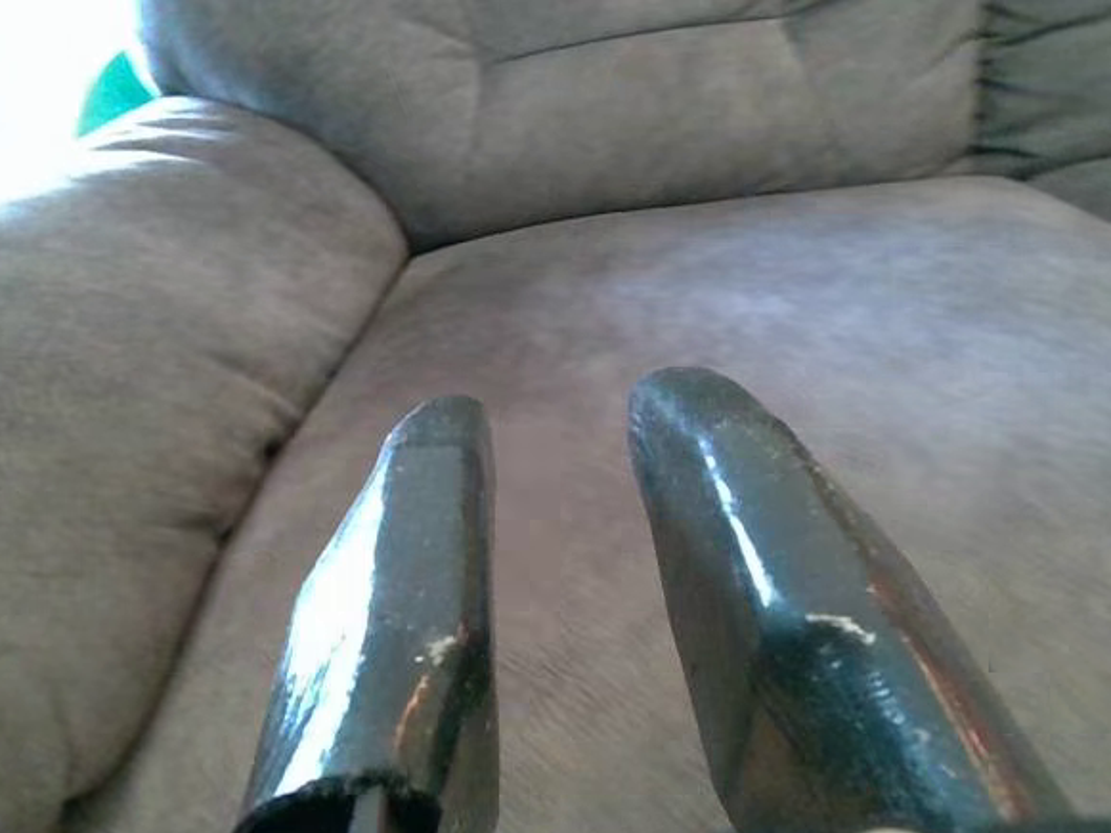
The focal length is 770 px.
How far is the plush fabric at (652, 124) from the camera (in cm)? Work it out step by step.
True size ≈ 51.5 cm
Edge pixels: (289, 124), (970, 124)
Size in pixels = 970 - 289 = 681 px
Distance = focal length × true size / size in pixels = 770 × 51.5 / 681 = 58.2 cm
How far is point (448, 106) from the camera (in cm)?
57.9
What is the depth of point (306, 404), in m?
0.425
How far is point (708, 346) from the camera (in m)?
0.370
